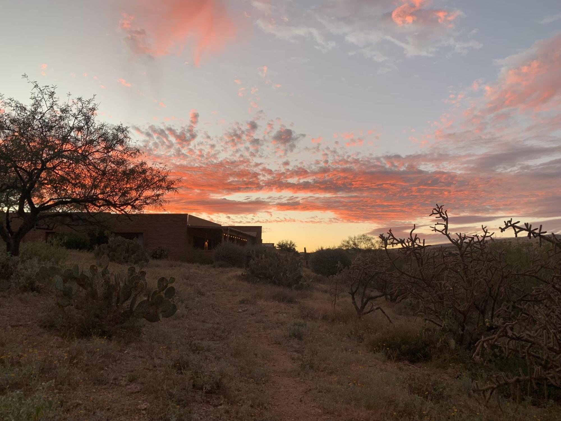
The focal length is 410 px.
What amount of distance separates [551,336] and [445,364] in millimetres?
4376

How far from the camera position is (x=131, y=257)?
2170cm

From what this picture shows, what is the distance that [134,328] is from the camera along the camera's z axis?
8.15 metres

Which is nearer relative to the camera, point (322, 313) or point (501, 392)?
point (501, 392)

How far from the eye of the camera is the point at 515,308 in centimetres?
920

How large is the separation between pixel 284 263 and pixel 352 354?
11103 mm

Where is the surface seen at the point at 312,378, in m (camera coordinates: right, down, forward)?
(0.57, 2.98, 7.25)

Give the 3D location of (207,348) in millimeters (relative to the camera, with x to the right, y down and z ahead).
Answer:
(-1462, 2769, 8188)

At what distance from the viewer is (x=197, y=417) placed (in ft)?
16.8

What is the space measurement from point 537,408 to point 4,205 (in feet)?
47.2

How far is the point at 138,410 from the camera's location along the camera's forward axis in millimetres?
4938

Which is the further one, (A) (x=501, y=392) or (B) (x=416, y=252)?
(B) (x=416, y=252)

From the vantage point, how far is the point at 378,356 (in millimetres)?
8867

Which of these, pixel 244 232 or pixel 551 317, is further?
pixel 244 232

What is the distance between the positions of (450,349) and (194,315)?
6511 millimetres

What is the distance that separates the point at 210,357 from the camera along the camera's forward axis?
7.63 m

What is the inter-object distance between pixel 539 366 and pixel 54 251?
14627mm

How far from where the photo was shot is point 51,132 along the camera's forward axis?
38.9 ft

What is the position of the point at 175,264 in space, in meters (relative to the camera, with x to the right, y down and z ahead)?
(-6.20, 3.21, 24.11)

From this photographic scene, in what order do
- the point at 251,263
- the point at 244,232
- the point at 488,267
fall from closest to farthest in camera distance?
the point at 488,267
the point at 251,263
the point at 244,232

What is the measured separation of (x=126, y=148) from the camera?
13297 mm

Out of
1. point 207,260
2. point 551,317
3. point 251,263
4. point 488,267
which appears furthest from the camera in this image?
point 207,260

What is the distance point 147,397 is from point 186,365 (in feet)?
4.40
